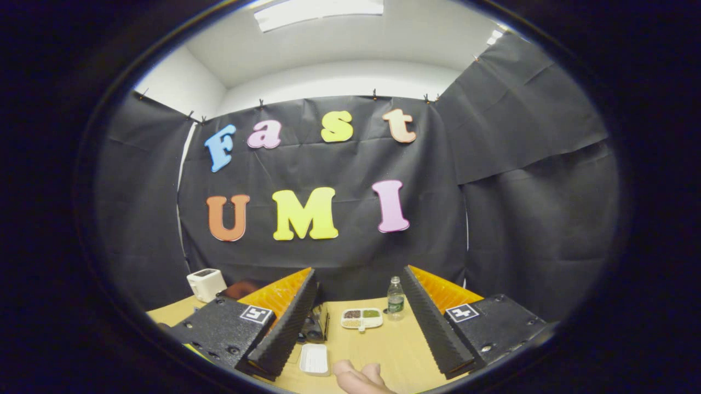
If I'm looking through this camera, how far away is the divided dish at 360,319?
It's about 54.5 cm away.
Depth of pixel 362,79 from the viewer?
104.8 cm from the camera.
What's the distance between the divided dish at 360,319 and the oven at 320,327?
approx 22.5 cm
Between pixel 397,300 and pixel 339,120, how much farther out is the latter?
Around 44.5 cm deeper.
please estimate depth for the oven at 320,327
The oven at 320,327 sits about 39.0 cm away.
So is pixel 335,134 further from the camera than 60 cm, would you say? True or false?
true
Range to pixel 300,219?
Depth: 88.7 cm.
